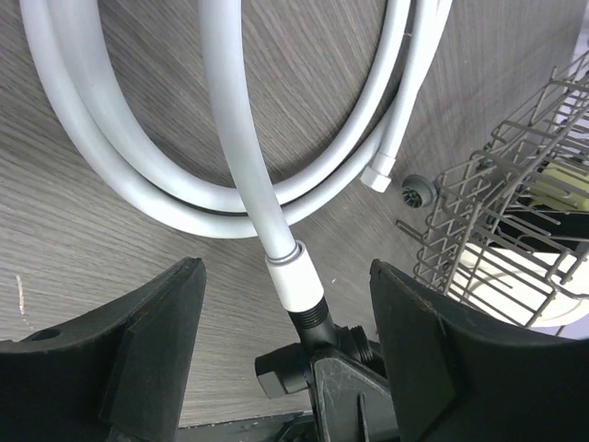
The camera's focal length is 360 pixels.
**The white end nut near 294,281 from the surface at 413,333, distance?**
Around 0.073 m, point to point.

**What's farther from the viewpoint: the surface at 362,81 or the surface at 479,362?**
The surface at 362,81 is more distant.

**Which is nearer to us in this shot, the surface at 236,209 or the white end nut near 294,281?**
the white end nut near 294,281

**What distance separates the surface at 413,333 from the camera?**
It's 0.099 m away.

**Is the surface at 375,346 farther from the camera than the surface at 400,113, or is it the other way around?**
The surface at 400,113 is more distant.

**How far apart, point to point, are the surface at 375,346 and the surface at 362,81?**
Best guess: 0.182 m.

**Report the depth value at the surface at 520,281.**
The camera is 0.500 m from the surface at 520,281.

